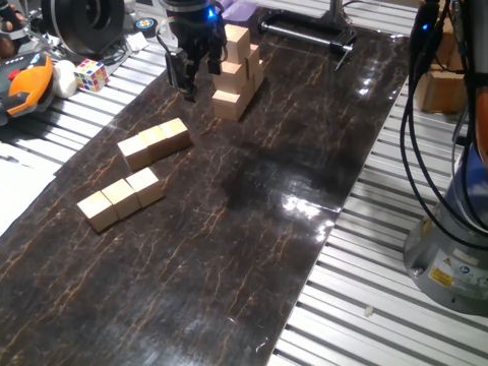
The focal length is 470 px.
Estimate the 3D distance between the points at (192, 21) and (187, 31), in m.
0.018
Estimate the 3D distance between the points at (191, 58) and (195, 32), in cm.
5.1
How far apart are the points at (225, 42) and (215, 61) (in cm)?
3.8
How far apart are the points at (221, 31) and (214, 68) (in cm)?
7.3
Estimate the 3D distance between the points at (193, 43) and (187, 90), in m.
0.079
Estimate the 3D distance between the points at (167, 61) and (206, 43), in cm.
8.3
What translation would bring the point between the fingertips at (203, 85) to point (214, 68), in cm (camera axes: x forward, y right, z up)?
1.9, 1.6, 3.5
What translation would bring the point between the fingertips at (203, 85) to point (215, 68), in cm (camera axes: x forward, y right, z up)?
1.8, 1.8, 3.5
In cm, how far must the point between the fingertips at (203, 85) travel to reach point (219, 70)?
4.4
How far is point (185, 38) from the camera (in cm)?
72.1
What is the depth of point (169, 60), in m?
0.724
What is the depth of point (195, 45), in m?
0.747
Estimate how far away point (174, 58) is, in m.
0.716
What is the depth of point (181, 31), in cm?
71.3
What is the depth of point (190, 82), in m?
0.766
